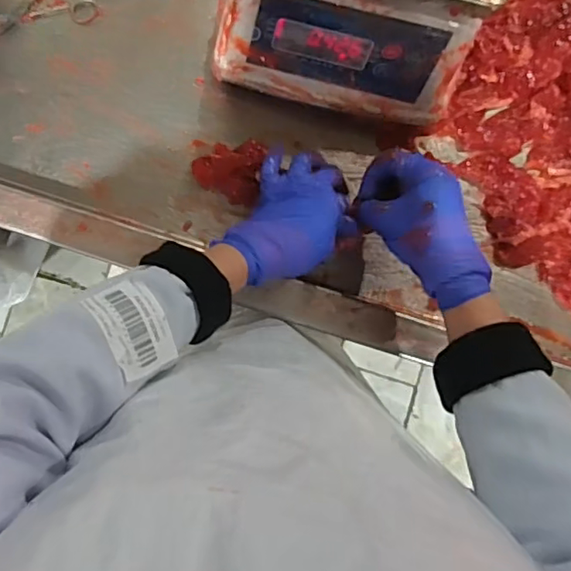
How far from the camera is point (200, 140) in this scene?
21.67 inches

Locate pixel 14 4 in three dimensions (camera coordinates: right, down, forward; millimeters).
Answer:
(-283, -293, 516)

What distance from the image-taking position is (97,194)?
530mm

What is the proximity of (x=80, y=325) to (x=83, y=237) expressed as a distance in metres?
0.17

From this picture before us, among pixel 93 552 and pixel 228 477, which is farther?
pixel 228 477

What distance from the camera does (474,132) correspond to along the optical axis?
0.59 m

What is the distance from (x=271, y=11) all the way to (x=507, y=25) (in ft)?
0.90

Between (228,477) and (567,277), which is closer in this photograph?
(228,477)

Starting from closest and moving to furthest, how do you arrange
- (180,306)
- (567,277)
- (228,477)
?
1. (228,477)
2. (180,306)
3. (567,277)

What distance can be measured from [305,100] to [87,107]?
0.22m

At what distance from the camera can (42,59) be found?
0.52 metres

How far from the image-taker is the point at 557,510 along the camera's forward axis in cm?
37.6

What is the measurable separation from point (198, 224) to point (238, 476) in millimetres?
366

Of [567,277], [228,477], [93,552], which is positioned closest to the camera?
[93,552]

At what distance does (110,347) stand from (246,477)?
0.17 metres

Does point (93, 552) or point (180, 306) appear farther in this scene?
point (180, 306)

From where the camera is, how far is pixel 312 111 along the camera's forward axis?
56.9 centimetres

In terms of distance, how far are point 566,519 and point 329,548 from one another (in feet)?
0.78

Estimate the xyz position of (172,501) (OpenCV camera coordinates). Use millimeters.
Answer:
(-44, 78, 206)

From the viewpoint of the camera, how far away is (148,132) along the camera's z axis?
21.50 inches

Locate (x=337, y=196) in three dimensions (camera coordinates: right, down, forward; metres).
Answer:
(0.042, -0.084, 0.511)

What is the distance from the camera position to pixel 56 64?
52.5 cm

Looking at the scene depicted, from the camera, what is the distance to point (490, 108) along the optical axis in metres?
0.59
